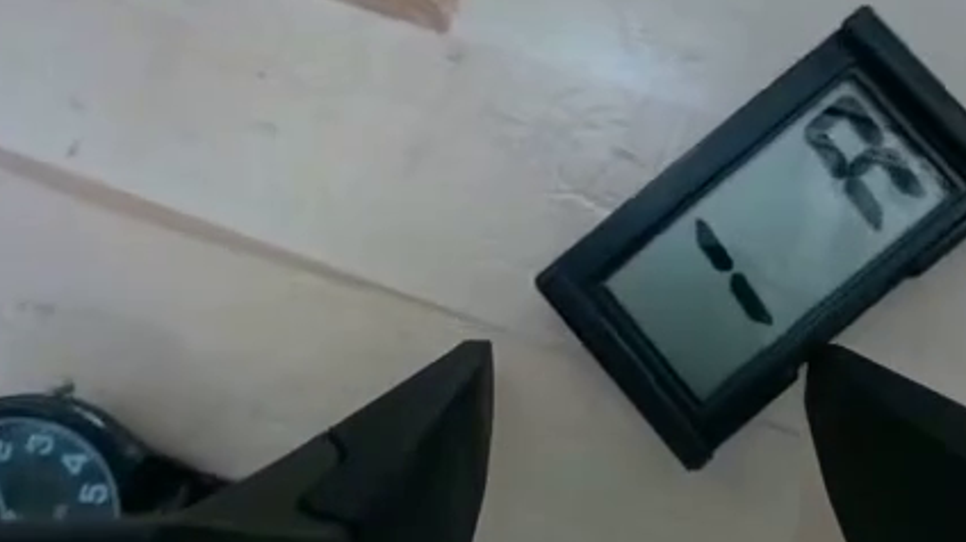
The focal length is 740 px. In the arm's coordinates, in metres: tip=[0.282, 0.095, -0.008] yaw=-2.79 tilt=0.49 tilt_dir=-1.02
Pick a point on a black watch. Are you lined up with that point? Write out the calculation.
Black watch: at (26, 456)
Going straight down, the gripper lands at: (653, 371)
Offset right in the image: about -0.093 m
Offset up in the image: about -0.013 m
Image right, in the arm's axes = (cos(yaw), sin(yaw)) = (cos(-2.79), sin(-2.79)) = (-0.939, -0.344)
Image up, in the arm's axes = (-sin(yaw), cos(yaw)) = (0.344, -0.939)
Move = offset right * image right + offset up * image up = -0.093 * (-0.939, -0.344) + (-0.013) * (0.344, -0.939) = (0.083, 0.044) m
Goal = tip + move = (0.282, 0.095) + (0.083, 0.044) = (0.365, 0.139) m
Distance to move = sqrt(0.083^2 + 0.044^2) = 0.094 m
Lined up (within 0.02 m)? 0.094 >= 0.02, so no
